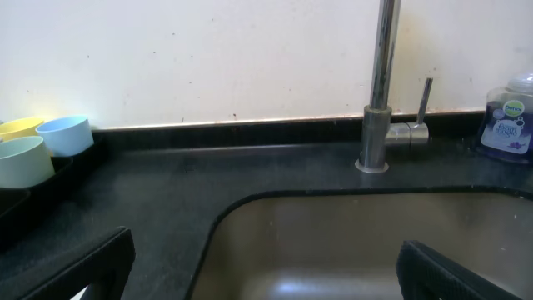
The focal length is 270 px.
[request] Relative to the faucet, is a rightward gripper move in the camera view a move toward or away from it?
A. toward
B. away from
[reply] A. toward
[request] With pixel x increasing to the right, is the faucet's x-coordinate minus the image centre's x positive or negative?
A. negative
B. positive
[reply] B. positive
